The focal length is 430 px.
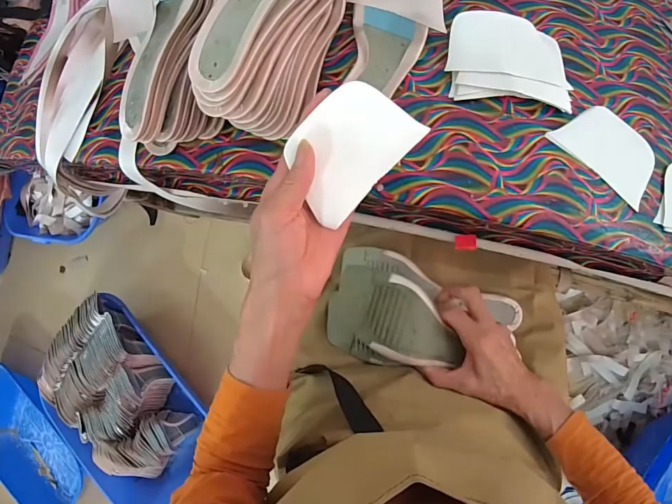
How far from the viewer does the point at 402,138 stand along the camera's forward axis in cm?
32.3

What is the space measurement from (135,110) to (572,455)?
0.54 meters

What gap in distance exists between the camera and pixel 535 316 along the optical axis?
48.9 centimetres

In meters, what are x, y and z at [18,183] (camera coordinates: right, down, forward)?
(-1.102, -0.274, 1.183)

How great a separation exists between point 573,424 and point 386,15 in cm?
47.1

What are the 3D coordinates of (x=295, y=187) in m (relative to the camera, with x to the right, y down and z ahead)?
(-0.029, -0.047, 0.310)

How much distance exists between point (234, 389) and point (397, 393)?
0.17 m

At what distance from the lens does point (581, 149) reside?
374 millimetres

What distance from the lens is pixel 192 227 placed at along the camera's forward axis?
114.4 centimetres

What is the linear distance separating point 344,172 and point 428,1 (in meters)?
0.21

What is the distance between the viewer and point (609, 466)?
33.7 centimetres

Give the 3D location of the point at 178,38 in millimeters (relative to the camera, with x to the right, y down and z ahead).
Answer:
(-143, -200, 342)

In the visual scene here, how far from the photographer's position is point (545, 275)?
1.673 feet

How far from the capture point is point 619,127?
0.37 m

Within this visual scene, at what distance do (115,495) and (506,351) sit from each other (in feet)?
4.00

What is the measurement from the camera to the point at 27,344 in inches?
52.86

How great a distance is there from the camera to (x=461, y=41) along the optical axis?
1.253ft

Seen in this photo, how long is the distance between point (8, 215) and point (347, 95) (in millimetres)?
1463
